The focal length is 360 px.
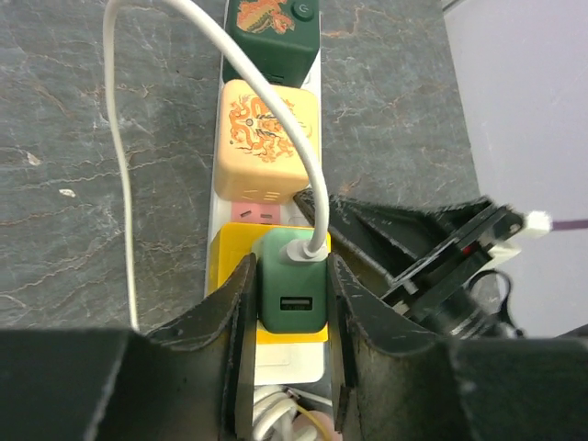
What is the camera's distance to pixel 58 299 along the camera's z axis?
0.202 meters

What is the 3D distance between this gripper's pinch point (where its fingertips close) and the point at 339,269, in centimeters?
2.9

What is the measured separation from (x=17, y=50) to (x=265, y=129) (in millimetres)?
160

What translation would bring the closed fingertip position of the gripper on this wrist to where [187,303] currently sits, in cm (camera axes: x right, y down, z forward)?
(-7.4, 3.7, 9.4)

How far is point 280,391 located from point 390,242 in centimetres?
14.0

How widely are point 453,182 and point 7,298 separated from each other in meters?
0.469

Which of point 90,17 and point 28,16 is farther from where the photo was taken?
point 90,17

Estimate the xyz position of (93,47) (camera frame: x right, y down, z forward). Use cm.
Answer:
(-13.9, -11.8, 24.1)

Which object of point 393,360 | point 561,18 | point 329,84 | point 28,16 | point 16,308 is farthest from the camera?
point 561,18

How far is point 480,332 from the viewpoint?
0.217 meters

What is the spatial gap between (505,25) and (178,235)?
569 millimetres

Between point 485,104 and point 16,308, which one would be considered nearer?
point 16,308

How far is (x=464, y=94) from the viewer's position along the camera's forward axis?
0.569 meters

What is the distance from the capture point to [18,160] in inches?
8.03

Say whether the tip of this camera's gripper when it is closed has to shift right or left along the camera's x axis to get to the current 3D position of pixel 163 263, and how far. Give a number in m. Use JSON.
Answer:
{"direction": "left", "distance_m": 0.089}

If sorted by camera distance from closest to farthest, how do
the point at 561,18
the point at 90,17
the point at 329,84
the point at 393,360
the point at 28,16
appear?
the point at 393,360, the point at 28,16, the point at 90,17, the point at 329,84, the point at 561,18

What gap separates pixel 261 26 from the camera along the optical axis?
8.35 inches

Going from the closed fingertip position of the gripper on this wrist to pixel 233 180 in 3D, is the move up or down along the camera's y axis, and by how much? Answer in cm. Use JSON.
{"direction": "up", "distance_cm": 4.2}

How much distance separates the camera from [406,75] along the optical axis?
46.2 centimetres

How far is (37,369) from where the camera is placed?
0.032m

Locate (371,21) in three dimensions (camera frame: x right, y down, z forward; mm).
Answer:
(89, -248, 441)

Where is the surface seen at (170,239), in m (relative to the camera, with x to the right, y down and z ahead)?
(-0.088, 0.012, 0.245)

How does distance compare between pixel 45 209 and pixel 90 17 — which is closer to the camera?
pixel 45 209

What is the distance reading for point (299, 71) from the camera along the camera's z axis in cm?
23.7

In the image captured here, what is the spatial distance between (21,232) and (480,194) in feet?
1.709

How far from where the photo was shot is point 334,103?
0.371 m

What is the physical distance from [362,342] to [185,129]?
0.240 m
